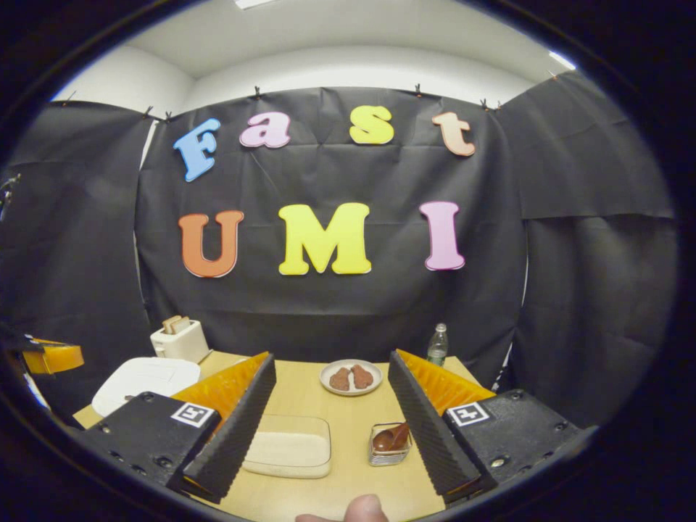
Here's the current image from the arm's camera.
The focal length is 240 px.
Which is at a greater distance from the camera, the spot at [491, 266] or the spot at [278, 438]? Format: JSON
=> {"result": "spot at [491, 266]"}
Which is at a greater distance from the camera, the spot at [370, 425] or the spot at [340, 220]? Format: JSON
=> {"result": "spot at [340, 220]"}
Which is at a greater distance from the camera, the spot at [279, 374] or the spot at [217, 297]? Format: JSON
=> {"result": "spot at [217, 297]"}
